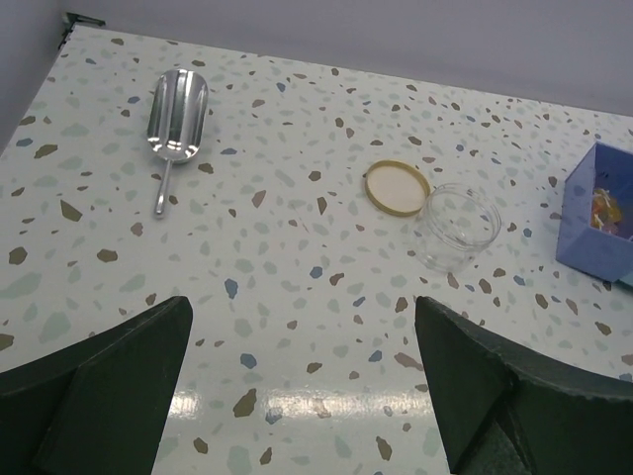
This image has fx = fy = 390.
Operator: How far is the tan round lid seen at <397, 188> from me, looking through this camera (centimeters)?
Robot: 49.5 centimeters
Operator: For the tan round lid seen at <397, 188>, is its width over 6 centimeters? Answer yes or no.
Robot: yes
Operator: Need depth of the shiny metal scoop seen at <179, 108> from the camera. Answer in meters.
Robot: 0.428 meters
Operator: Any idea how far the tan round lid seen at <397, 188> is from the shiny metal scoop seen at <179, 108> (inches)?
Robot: 10.9 inches
